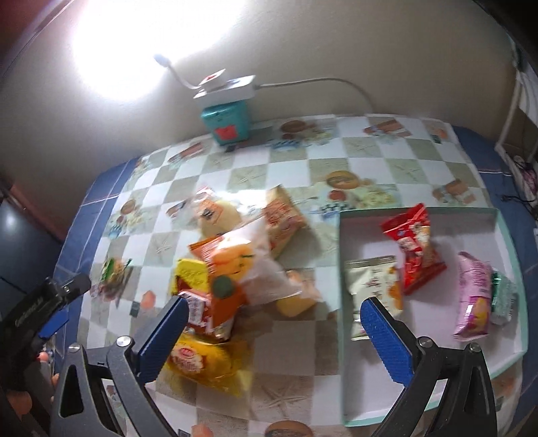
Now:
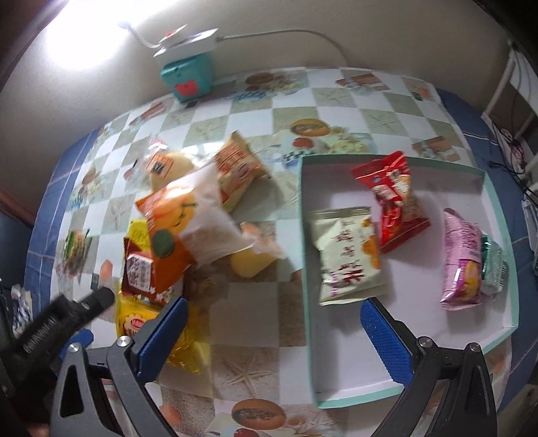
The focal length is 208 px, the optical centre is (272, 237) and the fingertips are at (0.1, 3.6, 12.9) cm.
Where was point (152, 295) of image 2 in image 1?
[201, 328]
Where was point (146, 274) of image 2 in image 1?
[197, 309]
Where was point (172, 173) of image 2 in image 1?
[221, 220]
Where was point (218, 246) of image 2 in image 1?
[270, 291]
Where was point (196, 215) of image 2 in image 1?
[253, 265]
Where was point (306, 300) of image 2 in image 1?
[341, 336]
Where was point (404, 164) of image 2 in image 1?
[424, 216]
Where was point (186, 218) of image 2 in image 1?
[244, 267]
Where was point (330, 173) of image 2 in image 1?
[362, 226]
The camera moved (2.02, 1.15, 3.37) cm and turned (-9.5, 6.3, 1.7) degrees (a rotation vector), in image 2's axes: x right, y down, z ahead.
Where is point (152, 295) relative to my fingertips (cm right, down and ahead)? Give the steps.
In image 1: (201, 328)
Lens distortion: too large to triangulate
Estimated depth: about 17.0 cm
Right of the camera: about -11.5 cm
Down from the camera: about 5.7 cm
Offset = (right, down, depth) - fingertips = (-11.5, 5.7, 17.0) - (0.1, 3.6, 12.9) = (-11.6, 2.1, 4.1) cm
Would the fingertips close on that exact spot? no
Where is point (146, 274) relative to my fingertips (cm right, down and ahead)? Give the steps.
In image 1: (197, 309)
Lens distortion: too large to triangulate
Estimated depth: about 17.0 cm
Right of the camera: about -12.1 cm
Down from the camera: about 3.5 cm
Offset = (right, down, depth) - fingertips = (-12.1, 3.5, 17.0) - (0.1, 3.6, 12.9) = (-12.2, -0.1, 4.1) cm
Would the fingertips close on that exact spot? no
